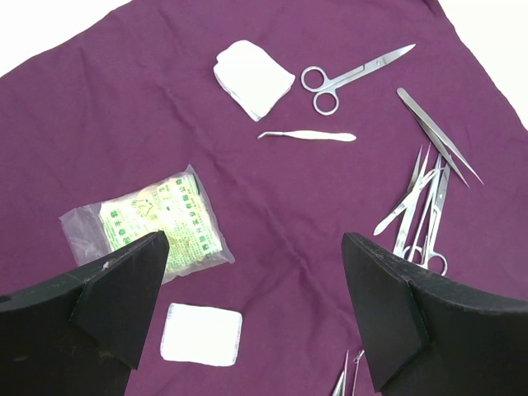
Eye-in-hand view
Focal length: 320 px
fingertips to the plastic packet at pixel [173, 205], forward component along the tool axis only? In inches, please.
3.6
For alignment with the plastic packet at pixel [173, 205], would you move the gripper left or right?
left
